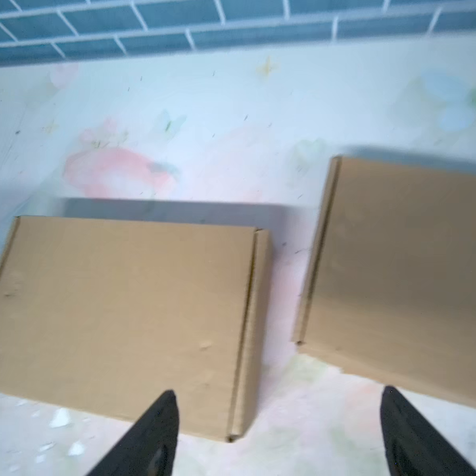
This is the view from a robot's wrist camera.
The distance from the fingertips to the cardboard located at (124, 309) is 20.1 centimeters.
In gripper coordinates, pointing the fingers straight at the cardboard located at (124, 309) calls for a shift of 13.4 centimeters to the left and 6.8 centimeters down.
